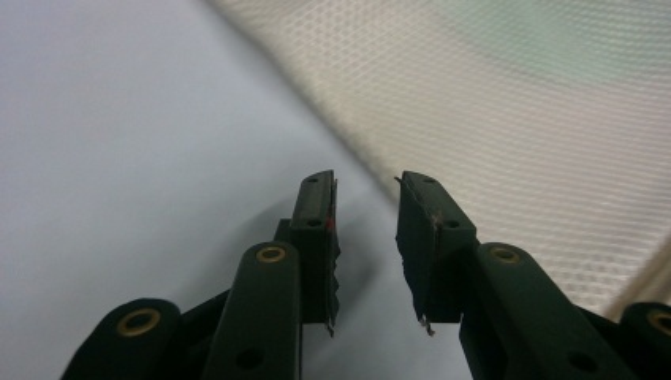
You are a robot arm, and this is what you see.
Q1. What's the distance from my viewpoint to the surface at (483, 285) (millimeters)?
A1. 63 mm

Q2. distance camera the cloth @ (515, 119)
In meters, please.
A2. 0.15 m

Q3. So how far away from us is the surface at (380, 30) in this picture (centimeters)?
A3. 16 cm

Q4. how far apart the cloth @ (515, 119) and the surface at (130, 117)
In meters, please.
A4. 0.16 m

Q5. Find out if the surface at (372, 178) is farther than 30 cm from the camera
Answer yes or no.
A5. no

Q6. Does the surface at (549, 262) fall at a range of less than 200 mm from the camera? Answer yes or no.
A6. yes

